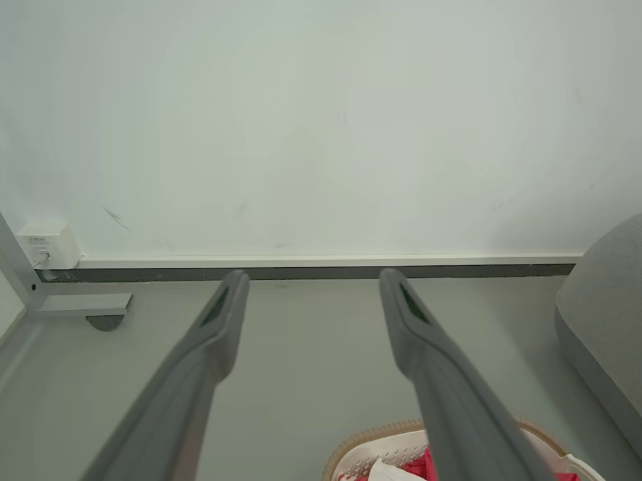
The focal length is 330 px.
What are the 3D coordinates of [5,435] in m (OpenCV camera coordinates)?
(-0.502, 0.311, 0.461)

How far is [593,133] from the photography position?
66.1 cm

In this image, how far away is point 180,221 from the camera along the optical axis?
691mm

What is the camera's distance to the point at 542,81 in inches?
23.49

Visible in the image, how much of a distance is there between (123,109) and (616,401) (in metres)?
0.946

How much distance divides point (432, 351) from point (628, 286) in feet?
1.955

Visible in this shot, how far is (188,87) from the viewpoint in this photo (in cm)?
55.0

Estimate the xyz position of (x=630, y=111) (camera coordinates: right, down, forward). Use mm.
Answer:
(602, -251, 641)

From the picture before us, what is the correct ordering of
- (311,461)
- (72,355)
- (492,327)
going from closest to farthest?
(311,461) < (72,355) < (492,327)

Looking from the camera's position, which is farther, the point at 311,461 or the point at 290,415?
the point at 290,415

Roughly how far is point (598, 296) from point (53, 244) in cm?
101.3

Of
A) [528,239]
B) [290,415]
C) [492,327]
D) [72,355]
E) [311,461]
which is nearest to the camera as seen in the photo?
[311,461]

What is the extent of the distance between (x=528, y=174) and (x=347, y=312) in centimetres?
48.3

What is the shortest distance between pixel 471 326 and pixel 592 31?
580 millimetres

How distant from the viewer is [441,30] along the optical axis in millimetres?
538

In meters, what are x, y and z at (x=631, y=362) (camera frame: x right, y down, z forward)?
(0.458, 0.180, 0.471)

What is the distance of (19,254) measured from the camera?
540 millimetres

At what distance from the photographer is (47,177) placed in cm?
60.9

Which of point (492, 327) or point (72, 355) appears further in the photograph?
point (492, 327)

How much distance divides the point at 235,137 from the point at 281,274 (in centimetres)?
33.7

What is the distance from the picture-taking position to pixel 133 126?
0.575 m

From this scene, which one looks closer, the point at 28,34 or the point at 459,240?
the point at 28,34

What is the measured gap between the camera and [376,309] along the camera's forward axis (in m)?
0.743
